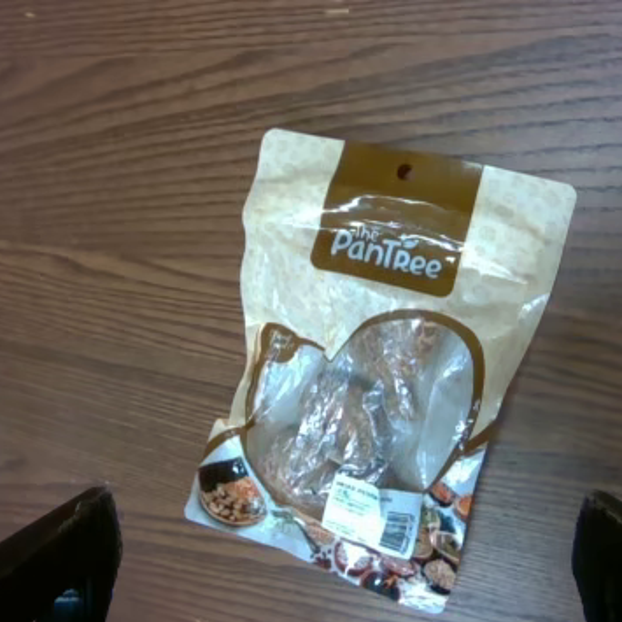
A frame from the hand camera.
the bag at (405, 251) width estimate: 14.1cm.
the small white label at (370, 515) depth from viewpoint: 29.3cm.
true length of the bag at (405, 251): 22.5cm.
